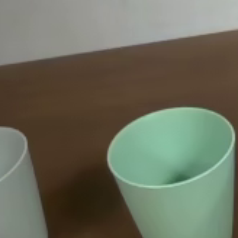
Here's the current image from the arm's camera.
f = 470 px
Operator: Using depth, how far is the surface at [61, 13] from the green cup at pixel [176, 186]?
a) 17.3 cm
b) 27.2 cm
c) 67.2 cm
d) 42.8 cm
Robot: d) 42.8 cm
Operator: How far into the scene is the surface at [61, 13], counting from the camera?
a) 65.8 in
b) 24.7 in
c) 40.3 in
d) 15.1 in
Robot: b) 24.7 in
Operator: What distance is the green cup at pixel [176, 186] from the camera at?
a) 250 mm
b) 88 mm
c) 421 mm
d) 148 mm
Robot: a) 250 mm
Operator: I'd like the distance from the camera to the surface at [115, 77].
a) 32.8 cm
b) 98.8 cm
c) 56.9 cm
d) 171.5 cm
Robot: c) 56.9 cm
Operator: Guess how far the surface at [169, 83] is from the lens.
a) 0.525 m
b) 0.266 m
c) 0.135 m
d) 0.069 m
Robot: a) 0.525 m
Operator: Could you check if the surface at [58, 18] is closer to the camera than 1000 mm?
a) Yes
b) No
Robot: a) Yes
